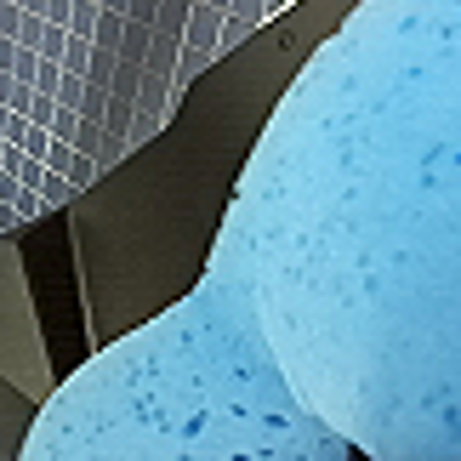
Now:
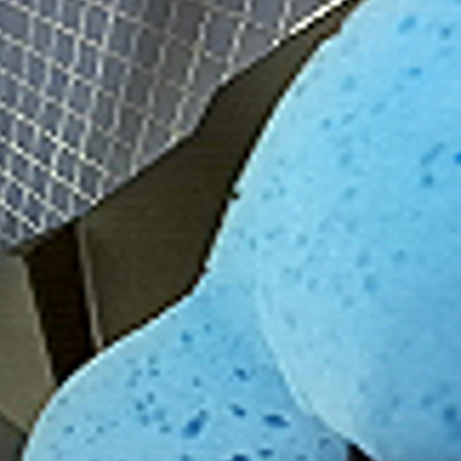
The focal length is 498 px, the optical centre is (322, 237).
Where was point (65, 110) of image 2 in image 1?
[55, 104]
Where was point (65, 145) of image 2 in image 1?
[59, 139]
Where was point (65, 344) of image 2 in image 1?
[59, 330]
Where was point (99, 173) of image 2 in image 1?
[87, 163]
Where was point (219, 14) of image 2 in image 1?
[202, 8]
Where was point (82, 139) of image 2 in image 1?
[74, 132]
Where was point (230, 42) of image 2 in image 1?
[213, 35]
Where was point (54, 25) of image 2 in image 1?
[42, 20]
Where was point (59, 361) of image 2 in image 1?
[54, 346]
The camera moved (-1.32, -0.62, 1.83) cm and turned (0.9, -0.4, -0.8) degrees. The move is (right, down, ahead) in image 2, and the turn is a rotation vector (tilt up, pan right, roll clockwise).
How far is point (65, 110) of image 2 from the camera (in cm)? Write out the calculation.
Match in image 1: (55, 104)
Lens distortion: small
Without the rotation = (55, 104) rotated by (-0.9, 0.4, 0.8) degrees = (62, 109)
Parallax in x = 62 - 65 = -3 px, too small to triangulate
Depth by eye: about 72.6 cm
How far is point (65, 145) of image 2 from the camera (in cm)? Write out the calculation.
Match in image 1: (59, 139)
Lens distortion: small
Without the rotation = (59, 139) rotated by (-0.9, 0.4, 0.8) degrees = (66, 144)
Parallax in x = 66 - 65 = 1 px, too small to triangulate
Depth by eye: about 73.9 cm
